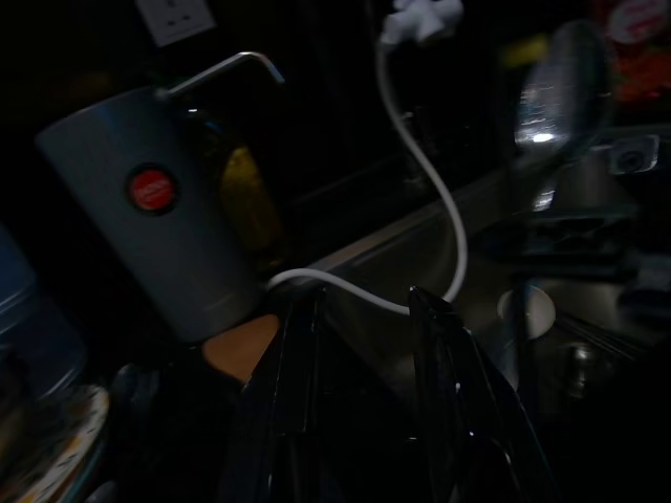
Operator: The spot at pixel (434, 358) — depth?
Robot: 81 mm
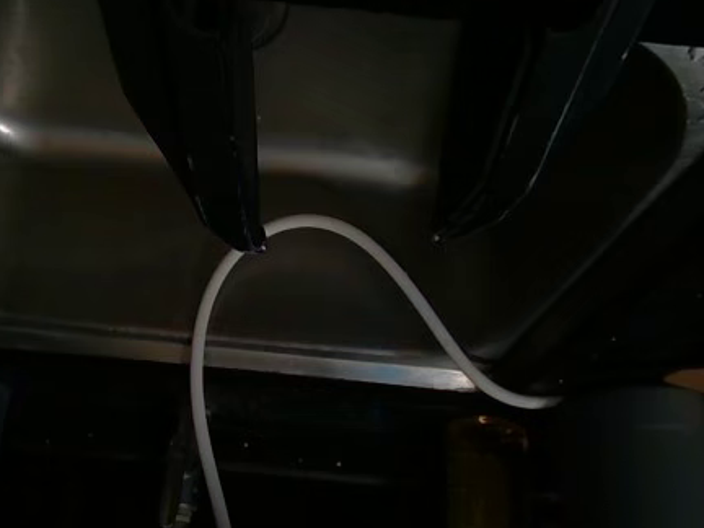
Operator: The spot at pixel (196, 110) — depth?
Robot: 79 mm
